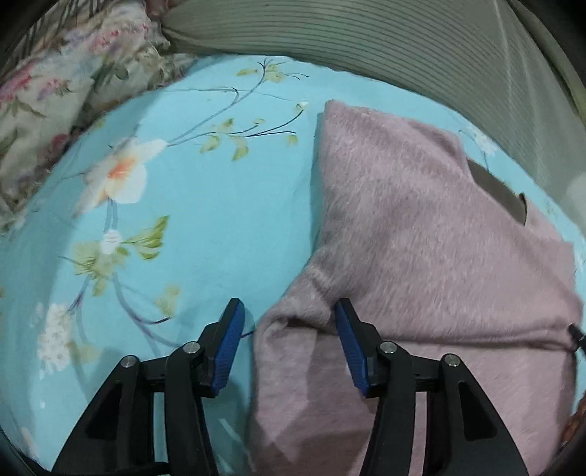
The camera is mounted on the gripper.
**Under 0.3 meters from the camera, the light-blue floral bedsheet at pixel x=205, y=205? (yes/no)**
Yes

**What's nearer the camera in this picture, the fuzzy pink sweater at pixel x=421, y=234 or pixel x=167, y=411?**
Pixel x=167, y=411

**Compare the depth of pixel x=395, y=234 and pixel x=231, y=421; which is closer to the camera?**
Pixel x=231, y=421

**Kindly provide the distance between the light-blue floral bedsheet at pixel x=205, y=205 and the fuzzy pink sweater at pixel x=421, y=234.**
0.154 meters

